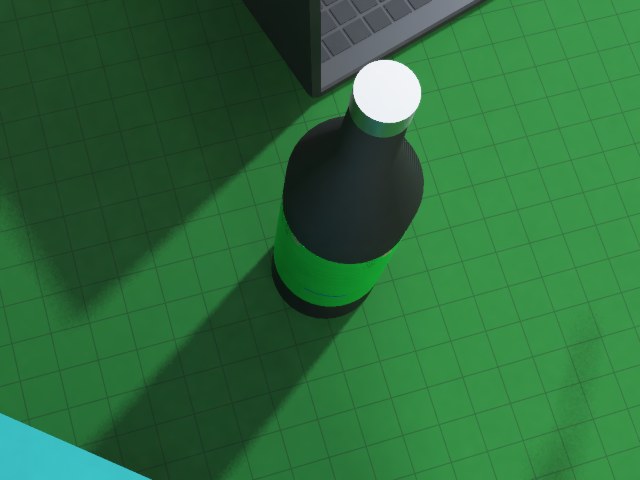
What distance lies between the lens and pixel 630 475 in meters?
0.710

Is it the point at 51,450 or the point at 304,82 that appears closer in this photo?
the point at 51,450

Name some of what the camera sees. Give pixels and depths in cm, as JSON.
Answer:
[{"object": "bottle", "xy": [349, 196], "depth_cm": 51.5}]

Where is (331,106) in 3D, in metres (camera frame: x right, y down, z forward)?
(0.009, -0.101, 0.769)

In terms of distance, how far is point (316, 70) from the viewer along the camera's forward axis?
71.4 centimetres

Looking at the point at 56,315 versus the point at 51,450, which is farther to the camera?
the point at 56,315

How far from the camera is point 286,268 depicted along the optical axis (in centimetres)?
65.2

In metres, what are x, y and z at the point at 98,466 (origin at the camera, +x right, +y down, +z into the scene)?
(-0.080, 0.082, 0.366)

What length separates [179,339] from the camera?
0.709m

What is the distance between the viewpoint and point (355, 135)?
1.538 ft

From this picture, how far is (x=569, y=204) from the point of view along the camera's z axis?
764 mm

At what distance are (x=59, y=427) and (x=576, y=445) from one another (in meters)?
0.357

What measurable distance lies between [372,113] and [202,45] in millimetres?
363

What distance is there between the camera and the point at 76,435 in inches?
26.96

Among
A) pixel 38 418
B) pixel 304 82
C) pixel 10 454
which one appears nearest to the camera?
pixel 10 454

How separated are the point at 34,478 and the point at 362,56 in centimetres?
48.4

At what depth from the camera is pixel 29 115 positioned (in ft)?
2.448

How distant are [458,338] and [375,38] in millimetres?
236
